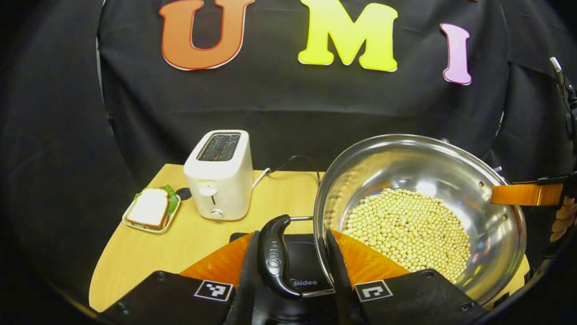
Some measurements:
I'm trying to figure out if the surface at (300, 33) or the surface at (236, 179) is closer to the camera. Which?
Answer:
The surface at (236, 179).
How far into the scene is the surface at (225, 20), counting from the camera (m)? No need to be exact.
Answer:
0.46 m.
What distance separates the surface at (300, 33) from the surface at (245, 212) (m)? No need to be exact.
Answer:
0.60 m.
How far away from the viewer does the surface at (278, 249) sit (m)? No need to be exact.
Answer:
0.12 m.
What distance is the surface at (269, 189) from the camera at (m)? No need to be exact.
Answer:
0.58 m.
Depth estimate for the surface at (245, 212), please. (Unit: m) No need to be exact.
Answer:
0.47 m.
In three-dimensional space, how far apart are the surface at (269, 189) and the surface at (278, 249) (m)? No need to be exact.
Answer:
0.46 m.
